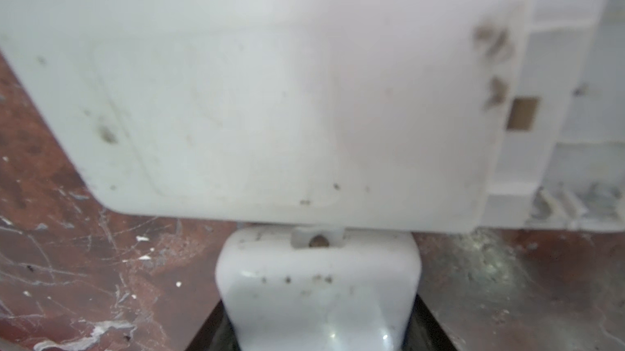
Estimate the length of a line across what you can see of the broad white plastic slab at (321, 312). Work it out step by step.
Physical span ≈ 5.2 cm
Edges: (227, 312), (410, 312)
Span in the image = 410 - 227 = 183 px
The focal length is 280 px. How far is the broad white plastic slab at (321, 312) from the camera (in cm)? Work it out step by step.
Depth = focal length × physical span / span in the image = 280 × 5.2 / 183 = 8.0 cm
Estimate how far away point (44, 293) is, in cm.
14.0
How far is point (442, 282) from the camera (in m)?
0.091
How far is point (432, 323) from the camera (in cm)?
8.2
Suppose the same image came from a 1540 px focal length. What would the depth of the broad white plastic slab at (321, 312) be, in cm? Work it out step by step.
Depth = focal length × physical span / span in the image = 1540 × 5.2 / 183 = 43.8 cm
